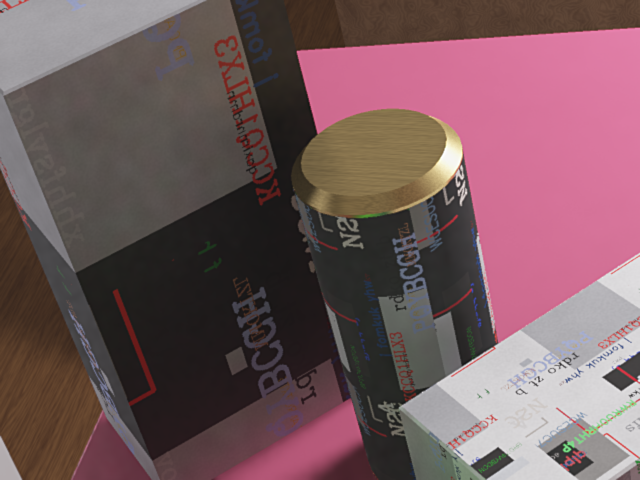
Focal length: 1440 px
(1) What depth would a depth sensor at the camera report for the can at column 394, row 264?
(A) 43.0 centimetres
(B) 17.9 centimetres
(C) 27.7 centimetres
Solution: A
(2) What depth would a depth sensor at the camera report for the surface at column 635, row 352?
(A) 42.4 centimetres
(B) 71.3 centimetres
(C) 25.2 centimetres
Solution: A
(3) What depth would a depth sensor at the camera report for the surface at column 535, row 136?
(A) 17.7 centimetres
(B) 34.1 centimetres
(C) 65.8 centimetres
Solution: C
